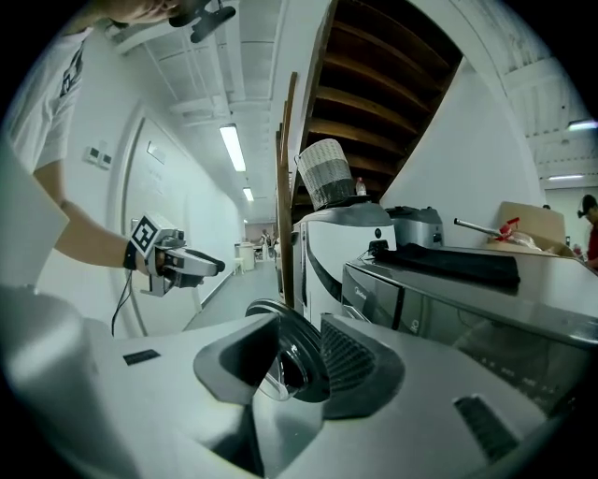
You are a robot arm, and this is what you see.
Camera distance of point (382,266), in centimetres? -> About 30.3 cm from the camera.
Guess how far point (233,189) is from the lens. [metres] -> Its depth is about 3.500 m.
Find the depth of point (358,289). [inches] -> That's 11.6 in.
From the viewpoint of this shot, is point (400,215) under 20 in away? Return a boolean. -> false
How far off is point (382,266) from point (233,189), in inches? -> The distance is about 159.4 in.
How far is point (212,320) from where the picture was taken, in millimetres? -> Somewhere near 1402 mm.
